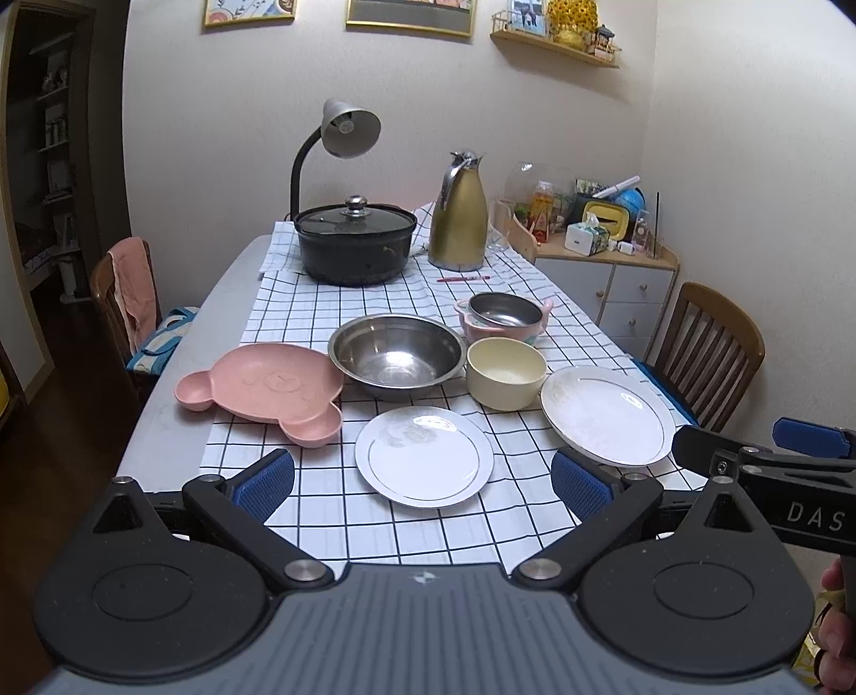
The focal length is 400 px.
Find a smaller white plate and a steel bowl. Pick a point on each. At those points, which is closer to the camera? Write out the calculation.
Smaller white plate: at (426, 457), depth: about 43.4 cm
Steel bowl: at (399, 355), depth: about 59.5 cm
Depths: 43.4 < 59.5
Closer: smaller white plate
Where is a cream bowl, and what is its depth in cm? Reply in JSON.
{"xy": [506, 358], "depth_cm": 56.7}
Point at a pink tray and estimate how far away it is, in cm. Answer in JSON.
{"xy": [287, 384], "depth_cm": 52.1}
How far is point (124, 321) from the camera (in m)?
0.919
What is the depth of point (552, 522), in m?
0.372
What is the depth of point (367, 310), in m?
0.724
